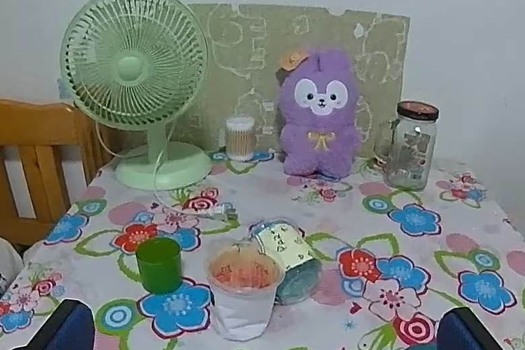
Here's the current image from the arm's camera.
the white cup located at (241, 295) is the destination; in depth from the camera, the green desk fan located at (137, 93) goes closer
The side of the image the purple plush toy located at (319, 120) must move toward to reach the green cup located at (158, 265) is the left.
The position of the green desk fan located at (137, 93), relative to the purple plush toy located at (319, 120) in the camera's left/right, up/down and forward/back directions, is 27.0 cm left, 2.1 cm up and 12.9 cm back.
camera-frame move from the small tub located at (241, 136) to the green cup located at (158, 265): 7.3 cm left, 17.4 cm down and 32.5 cm back
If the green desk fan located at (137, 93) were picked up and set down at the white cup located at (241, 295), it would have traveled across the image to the right.
